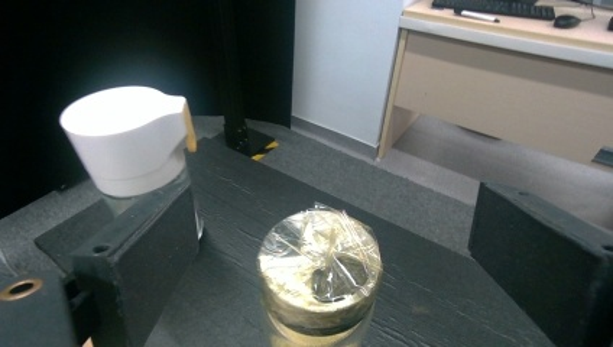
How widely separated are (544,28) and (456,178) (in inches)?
30.83

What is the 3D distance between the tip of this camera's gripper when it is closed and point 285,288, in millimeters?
50

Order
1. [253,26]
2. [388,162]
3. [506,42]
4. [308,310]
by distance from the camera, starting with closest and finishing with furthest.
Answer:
1. [308,310]
2. [506,42]
3. [253,26]
4. [388,162]

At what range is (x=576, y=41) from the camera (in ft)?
3.502

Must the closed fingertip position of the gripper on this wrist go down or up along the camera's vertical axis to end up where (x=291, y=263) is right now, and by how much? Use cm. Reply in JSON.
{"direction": "down", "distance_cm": 3.3}

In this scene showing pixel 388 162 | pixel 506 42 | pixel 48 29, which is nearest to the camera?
pixel 48 29

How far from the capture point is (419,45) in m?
1.392

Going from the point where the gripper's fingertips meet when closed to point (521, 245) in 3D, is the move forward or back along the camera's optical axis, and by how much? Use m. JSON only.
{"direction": "back", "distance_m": 0.034}

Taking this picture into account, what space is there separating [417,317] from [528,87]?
133.8cm

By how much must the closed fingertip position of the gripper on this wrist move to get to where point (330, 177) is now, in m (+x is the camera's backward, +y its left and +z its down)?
(-1.583, -0.120, 0.007)

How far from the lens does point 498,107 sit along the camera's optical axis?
1.333 m

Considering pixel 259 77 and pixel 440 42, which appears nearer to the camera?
pixel 440 42

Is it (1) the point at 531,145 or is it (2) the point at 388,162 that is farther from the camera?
(2) the point at 388,162

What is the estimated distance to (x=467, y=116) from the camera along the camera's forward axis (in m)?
1.436

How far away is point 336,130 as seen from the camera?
190.6 cm

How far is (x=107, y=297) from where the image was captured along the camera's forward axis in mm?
63

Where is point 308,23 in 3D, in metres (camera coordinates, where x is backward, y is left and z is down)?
(-1.623, -0.012, -0.778)

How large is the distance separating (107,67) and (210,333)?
1261mm

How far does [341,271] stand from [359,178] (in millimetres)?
1579

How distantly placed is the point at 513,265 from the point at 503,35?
1.397 metres

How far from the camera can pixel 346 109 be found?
1776mm

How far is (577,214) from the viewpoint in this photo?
58.67 inches

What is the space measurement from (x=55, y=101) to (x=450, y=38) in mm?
1510

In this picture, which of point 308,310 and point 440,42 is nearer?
point 308,310

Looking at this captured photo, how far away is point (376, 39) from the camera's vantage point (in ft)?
4.791

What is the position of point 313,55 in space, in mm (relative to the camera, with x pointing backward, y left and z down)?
(-1717, -37, -648)

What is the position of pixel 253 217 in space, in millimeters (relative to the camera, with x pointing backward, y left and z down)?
(-310, 52, 42)
